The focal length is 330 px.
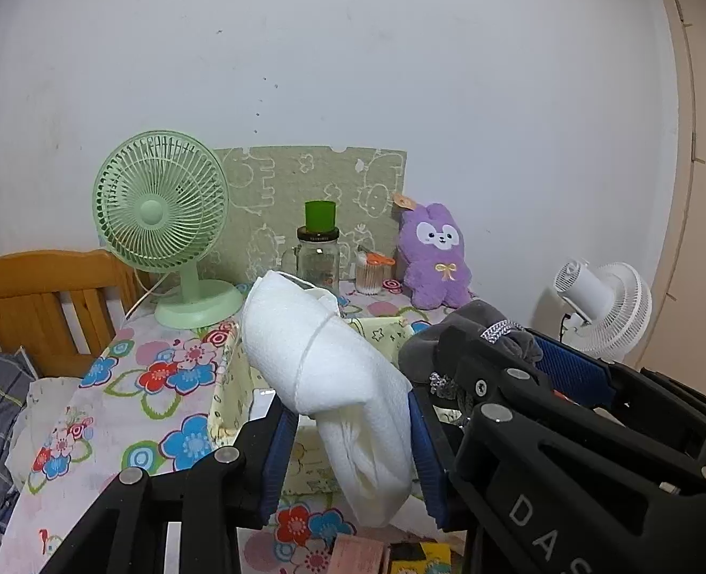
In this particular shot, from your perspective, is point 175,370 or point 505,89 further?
point 505,89

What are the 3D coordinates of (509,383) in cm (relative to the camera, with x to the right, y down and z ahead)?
(3.9, 2.4, 7.3)

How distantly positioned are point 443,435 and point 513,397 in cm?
2.3

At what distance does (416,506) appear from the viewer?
234 mm

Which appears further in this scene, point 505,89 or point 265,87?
point 505,89

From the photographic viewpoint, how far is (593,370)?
0.324ft

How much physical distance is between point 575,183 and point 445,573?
3.021 ft

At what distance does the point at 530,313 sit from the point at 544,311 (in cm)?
5.4

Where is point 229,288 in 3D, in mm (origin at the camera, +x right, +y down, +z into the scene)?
(-239, 1, 608)

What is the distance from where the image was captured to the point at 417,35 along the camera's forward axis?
528 millimetres

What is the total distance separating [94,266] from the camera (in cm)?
56.2

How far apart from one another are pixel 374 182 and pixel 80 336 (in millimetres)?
827

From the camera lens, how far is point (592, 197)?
746mm

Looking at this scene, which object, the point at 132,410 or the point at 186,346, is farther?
the point at 186,346

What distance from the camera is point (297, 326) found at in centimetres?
10.0

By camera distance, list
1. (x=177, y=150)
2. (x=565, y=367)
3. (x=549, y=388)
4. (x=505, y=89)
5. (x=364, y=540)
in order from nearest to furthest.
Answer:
(x=549, y=388), (x=565, y=367), (x=364, y=540), (x=177, y=150), (x=505, y=89)

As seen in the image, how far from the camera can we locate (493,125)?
0.632 metres

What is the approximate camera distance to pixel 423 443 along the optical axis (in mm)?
82

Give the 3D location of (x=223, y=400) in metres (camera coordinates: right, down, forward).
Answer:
(-0.105, 0.091, 0.242)

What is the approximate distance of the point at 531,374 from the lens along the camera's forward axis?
0.082 m

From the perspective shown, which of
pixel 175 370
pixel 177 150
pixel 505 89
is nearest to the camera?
pixel 177 150

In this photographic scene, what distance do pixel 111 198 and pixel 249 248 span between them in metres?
0.328

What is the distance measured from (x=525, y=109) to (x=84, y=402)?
1.013m
